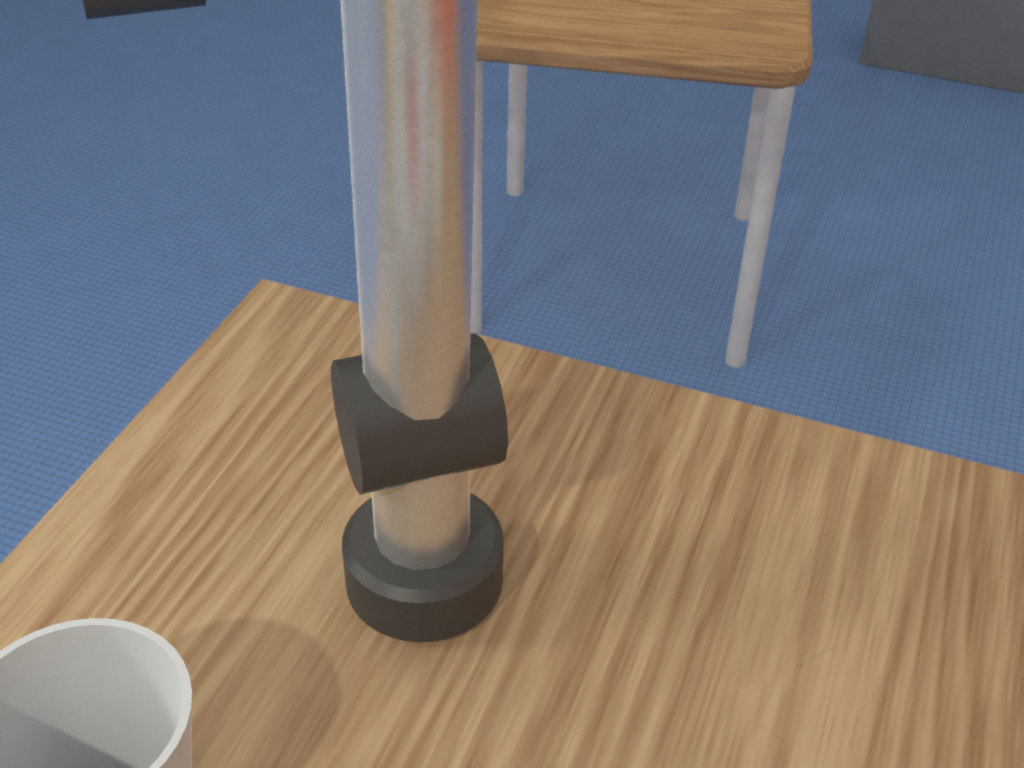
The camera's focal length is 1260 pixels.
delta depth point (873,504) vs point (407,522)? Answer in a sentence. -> That's about 102 millimeters.
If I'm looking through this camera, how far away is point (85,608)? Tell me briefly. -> Somewhere near 571 millimeters.
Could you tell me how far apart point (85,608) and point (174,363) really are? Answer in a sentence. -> I get 1222 millimeters.
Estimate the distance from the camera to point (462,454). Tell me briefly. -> Estimated at 499 millimeters.
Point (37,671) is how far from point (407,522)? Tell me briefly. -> Somewhere around 154 millimeters.
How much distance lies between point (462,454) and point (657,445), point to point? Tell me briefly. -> Estimated: 187 millimeters.
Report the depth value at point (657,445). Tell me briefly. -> 659 millimeters from the camera.
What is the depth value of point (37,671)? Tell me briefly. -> Close to 460 millimeters.
